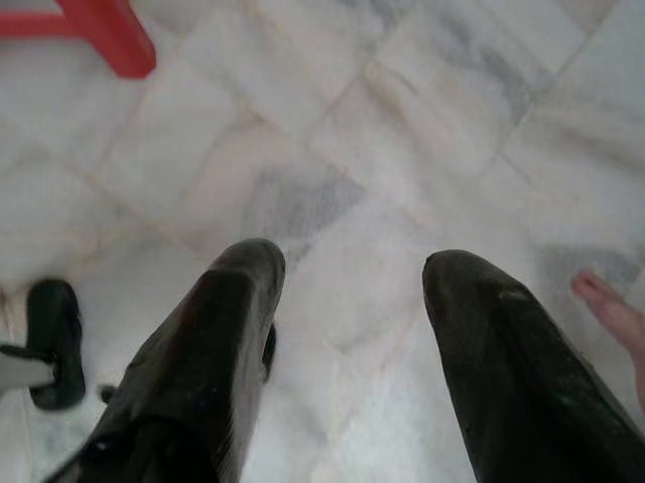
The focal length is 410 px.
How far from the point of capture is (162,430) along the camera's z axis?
0.095m

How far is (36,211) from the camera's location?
65.4 centimetres

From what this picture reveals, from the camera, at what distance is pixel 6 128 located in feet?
2.190

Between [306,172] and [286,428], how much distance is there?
419 mm

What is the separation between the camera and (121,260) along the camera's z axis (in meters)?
0.653

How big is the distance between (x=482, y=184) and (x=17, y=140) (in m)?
0.794

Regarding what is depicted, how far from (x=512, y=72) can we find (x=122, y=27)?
0.678m

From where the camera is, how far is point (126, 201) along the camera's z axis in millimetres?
667

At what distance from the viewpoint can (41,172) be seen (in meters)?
0.663

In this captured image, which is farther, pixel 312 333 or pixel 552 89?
pixel 552 89

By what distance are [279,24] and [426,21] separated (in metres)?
0.277

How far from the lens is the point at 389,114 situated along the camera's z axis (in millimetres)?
724

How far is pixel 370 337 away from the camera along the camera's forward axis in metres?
0.666

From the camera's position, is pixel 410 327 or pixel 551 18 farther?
pixel 551 18

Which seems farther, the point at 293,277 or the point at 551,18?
the point at 551,18

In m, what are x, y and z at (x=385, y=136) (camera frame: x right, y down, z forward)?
(0.116, -0.178, 0.717)

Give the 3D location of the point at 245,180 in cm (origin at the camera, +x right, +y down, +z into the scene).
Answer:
(-12.7, -9.5, 68.6)

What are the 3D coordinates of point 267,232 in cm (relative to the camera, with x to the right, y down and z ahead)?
(-8.8, -0.6, 67.7)

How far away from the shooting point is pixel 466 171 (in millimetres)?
721

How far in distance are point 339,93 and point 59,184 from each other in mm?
496

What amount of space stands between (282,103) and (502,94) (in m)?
0.410
